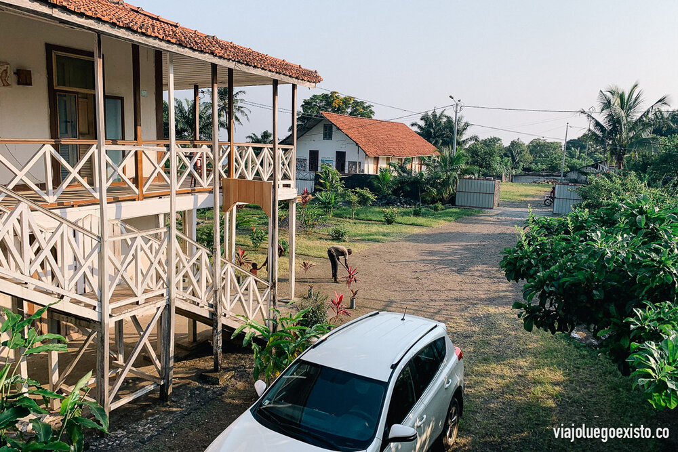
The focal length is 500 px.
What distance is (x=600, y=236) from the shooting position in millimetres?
5859

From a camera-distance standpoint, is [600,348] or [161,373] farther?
[161,373]

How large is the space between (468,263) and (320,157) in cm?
2409

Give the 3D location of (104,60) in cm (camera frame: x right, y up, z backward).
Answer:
(-459, 324, -988)

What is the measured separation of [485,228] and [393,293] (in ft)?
45.1

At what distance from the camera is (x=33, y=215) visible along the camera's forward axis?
6.72 metres

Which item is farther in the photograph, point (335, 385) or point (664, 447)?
point (664, 447)

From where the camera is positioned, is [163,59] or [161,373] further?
[163,59]

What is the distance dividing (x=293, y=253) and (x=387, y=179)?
22770 millimetres

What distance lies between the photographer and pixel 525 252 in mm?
6867

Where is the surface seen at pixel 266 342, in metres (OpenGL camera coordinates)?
(-1.41, -2.28, -9.86)

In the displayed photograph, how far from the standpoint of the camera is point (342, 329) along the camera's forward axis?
259 inches

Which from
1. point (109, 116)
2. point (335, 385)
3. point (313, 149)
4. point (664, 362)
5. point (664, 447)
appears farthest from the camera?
point (313, 149)

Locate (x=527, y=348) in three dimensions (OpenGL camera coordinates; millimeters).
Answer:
(3796, -2476, -10164)

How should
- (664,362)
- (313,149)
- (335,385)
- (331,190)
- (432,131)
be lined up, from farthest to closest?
(432,131) → (313,149) → (331,190) → (335,385) → (664,362)

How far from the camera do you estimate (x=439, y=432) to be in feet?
20.1

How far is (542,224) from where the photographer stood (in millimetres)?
8039

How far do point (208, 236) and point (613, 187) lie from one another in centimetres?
1750

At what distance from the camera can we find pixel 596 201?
23.9 m

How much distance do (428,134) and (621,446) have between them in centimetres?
4984

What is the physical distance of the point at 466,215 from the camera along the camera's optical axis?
1212 inches

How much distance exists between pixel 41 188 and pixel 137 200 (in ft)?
6.23

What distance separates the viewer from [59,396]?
506 centimetres
